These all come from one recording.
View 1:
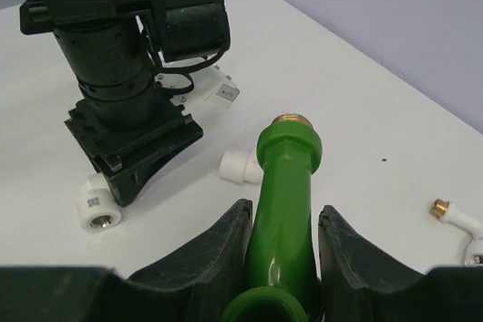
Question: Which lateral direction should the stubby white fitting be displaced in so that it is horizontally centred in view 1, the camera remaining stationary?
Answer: right

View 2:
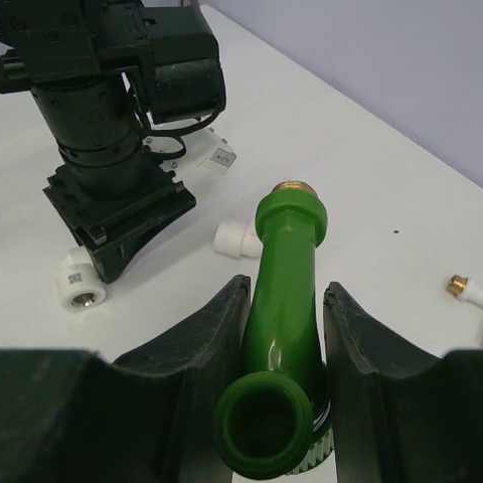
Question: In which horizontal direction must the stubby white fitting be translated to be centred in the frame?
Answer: right

